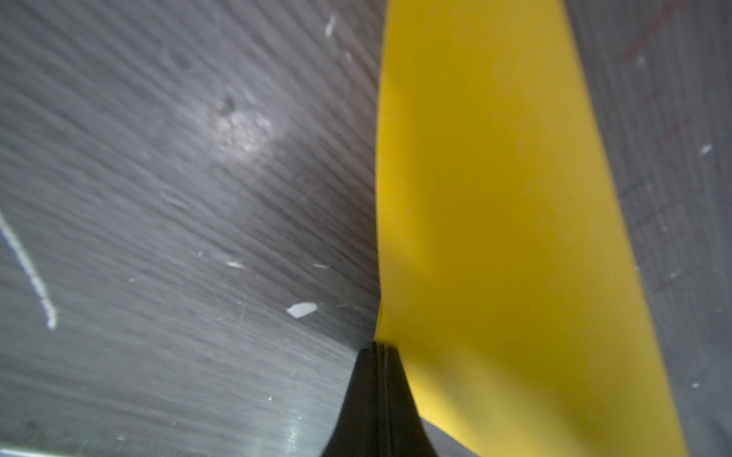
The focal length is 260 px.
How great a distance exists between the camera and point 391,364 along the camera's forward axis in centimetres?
8.3

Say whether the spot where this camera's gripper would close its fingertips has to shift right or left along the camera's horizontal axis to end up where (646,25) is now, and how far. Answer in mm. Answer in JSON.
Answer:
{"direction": "right", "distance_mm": 54}

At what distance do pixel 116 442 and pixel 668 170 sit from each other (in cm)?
22.6

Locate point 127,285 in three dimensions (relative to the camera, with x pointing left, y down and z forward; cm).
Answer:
(6.7, 1.7, 7.0)

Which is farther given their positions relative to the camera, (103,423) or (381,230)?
(103,423)

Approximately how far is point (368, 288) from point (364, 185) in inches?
1.33

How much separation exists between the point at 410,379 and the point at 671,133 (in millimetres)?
100

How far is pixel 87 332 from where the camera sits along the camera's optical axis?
77 mm

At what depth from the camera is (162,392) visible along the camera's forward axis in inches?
3.85

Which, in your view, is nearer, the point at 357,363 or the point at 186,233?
the point at 186,233

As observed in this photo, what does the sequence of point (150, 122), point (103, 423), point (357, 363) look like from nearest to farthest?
point (150, 122) < point (357, 363) < point (103, 423)

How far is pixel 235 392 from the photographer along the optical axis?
103 mm

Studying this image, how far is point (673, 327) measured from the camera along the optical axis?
0.371 feet

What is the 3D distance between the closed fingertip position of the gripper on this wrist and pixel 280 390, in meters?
0.043

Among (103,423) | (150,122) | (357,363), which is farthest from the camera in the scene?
(103,423)

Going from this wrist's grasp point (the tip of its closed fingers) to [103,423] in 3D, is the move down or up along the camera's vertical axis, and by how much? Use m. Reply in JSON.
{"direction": "down", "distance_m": 0.028}

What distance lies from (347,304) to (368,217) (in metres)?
0.032

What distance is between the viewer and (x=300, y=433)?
12.9 centimetres

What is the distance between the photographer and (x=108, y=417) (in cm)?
10.3

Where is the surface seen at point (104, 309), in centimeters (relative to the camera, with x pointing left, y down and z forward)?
(7.7, 2.4, 7.3)

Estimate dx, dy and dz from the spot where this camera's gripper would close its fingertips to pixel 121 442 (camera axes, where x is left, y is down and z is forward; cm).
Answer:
(11.3, 4.3, 1.9)

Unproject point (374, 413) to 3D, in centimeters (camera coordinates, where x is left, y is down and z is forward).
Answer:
(-0.1, 4.8, 6.8)

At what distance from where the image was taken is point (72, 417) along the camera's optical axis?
0.100 meters

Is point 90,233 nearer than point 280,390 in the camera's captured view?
Yes

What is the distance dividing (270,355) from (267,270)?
40mm

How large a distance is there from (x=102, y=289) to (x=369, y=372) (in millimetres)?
78

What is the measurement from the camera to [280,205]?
0.062 metres
